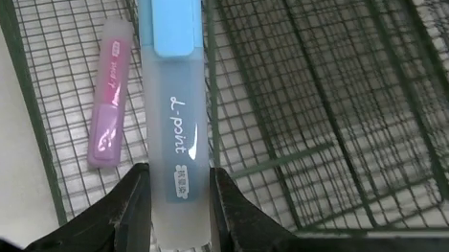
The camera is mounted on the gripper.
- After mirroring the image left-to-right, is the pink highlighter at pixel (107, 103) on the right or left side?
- Right
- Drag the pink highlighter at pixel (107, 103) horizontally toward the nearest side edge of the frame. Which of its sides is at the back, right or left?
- Right
